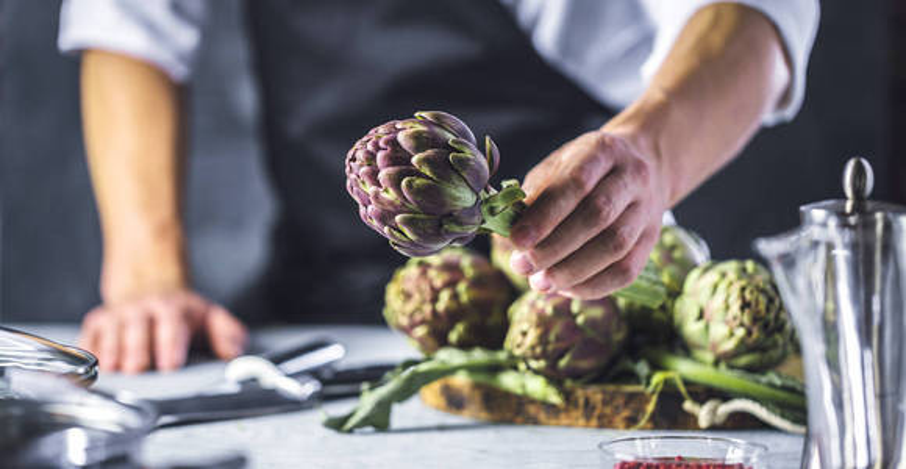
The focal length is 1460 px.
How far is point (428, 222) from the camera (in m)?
0.91
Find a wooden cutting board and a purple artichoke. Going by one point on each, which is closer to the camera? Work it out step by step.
Wooden cutting board: pixel (583, 405), depth ≈ 112.5 cm
Purple artichoke: pixel (428, 183), depth ≈ 90.0 cm
Comparison: 90.0 < 112.5
Answer: purple artichoke
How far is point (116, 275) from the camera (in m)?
1.66
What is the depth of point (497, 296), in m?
1.19
